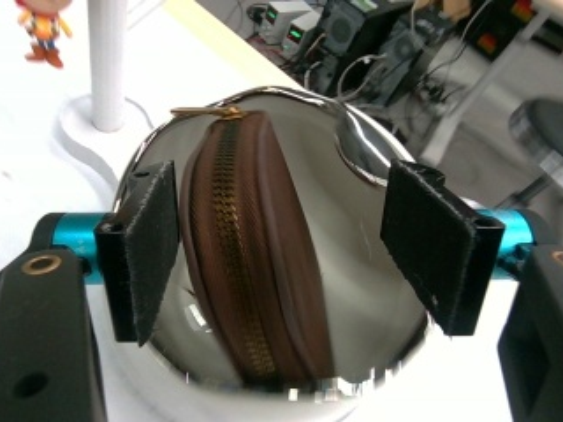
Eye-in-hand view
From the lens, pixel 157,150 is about 15.8 cm away.
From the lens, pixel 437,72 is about 184.5 cm away.
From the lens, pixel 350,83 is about 158.3 cm away.
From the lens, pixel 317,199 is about 16.7 cm away.
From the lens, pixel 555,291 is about 6.6 cm away.
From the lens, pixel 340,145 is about 15.0 cm away.
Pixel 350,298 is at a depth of 14.5 cm.
